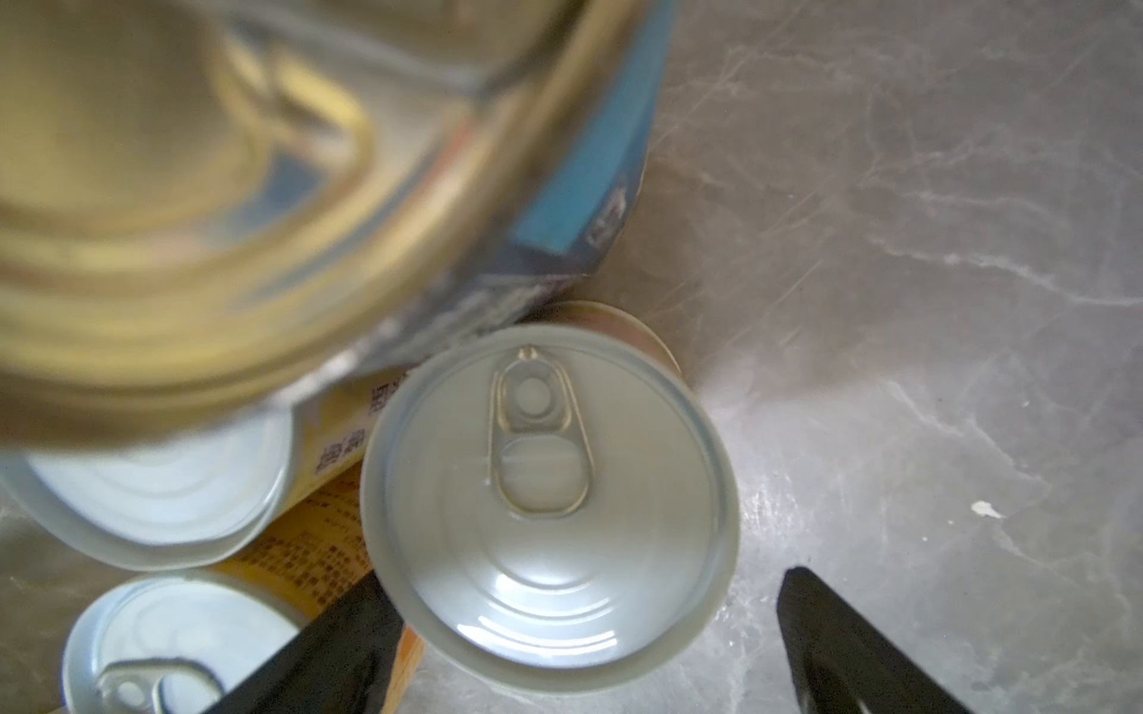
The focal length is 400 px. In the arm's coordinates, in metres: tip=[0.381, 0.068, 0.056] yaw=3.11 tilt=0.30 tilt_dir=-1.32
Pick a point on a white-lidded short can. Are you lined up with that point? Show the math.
White-lidded short can: pixel (549, 494)
Going straight down, the gripper lands at: (584, 588)
Offset right in the picture ≈ -0.006 m
Offset up in the picture ≈ 0.026 m
Picture right, in the arm's axes = (cos(yaw), sin(yaw)) = (cos(3.11), sin(3.11)) = (-1.000, 0.032)
Picture up, in the arm's axes = (-sin(yaw), cos(yaw)) = (-0.032, -1.000)
Move = offset right × picture right + offset up × picture up = -0.006 × (-1.000, 0.032) + 0.026 × (-0.032, -1.000) = (0.005, -0.026) m
Goal = tip + move = (0.381, 0.068) + (0.005, -0.026) = (0.386, 0.042) m
Length of the move = √(0.005² + (-0.026)²) = 0.026 m
Lined up (within 0.02 m)? 0.026 ≥ 0.02, so no
